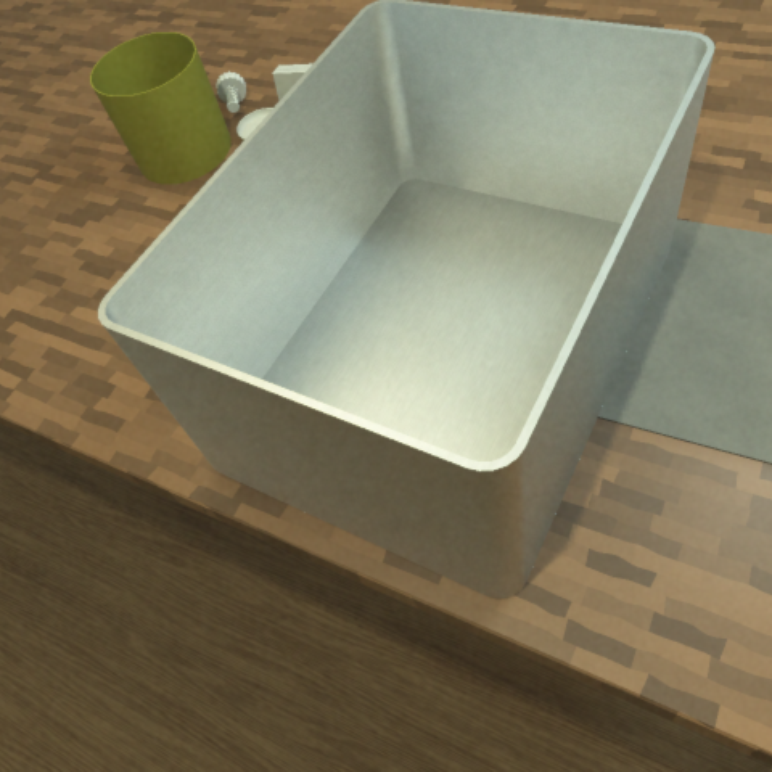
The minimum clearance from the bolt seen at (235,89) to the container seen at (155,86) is 1.5 centimetres.
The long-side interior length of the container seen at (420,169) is 39.2 centimetres.
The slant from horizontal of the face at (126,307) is 90°.
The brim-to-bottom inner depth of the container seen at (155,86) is 11.8 centimetres.
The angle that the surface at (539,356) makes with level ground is 0°.
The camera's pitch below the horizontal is 54°.
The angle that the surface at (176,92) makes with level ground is 90°.
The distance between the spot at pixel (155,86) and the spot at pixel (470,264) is 49.3 centimetres.
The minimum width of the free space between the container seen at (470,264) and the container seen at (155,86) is 23.8 centimetres.
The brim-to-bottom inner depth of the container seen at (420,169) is 19.9 centimetres.
